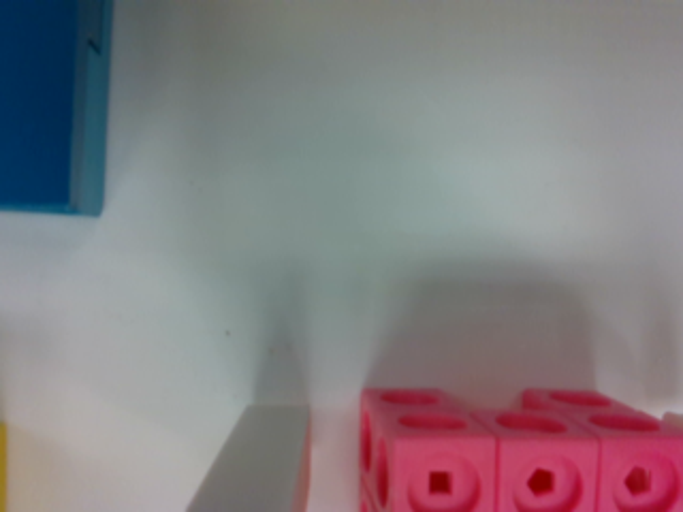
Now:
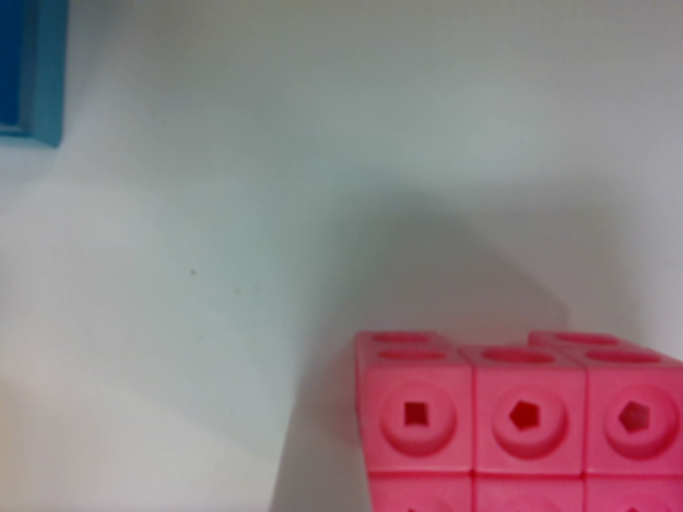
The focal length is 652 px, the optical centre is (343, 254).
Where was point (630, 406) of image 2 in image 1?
[634, 470]
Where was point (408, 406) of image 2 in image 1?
[433, 475]
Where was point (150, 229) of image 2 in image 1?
[184, 293]
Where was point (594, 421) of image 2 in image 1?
[605, 487]
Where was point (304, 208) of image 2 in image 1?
[328, 271]
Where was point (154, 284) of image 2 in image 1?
[187, 345]
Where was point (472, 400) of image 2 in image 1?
[494, 468]
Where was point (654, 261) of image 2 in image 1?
[654, 320]
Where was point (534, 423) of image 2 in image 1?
[549, 489]
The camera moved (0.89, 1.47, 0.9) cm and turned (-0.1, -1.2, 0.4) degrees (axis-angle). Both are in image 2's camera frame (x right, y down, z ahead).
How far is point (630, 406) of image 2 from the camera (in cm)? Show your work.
In image 1: (634, 470)
Lens distortion: small
With the camera's turn undone = (634, 470) rotated by (0.1, 1.2, -0.4) degrees = (652, 469)
Parallax in y = 469 − 406 = 63 px
Pixels from centre = 469 − 254 = 215 px
Depth = (focal length × move down − pixels from centre × move ahead) / parallax = (652 × 1.47 − 215 × 0.9) / 63 = (958.44 − 193.5) / 63 = 764.94 / 63 = 12.1 cm
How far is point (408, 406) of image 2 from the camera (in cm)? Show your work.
In image 1: (433, 475)
Lens distortion: small
With the camera's turn undone = (433, 475) rotated by (0.1, 1.2, -0.4) degrees = (448, 474)
Parallax in y = 474 − 406 = 68 px
Pixels from centre = 474 − 254 = 220 px
Depth = (focal length × move down − pixels from centre × move ahead) / parallax = (652 × 1.47 − 220 × 0.9) / 68 = (958.44 − 198) / 68 = 760.44 / 68 = 11.2 cm
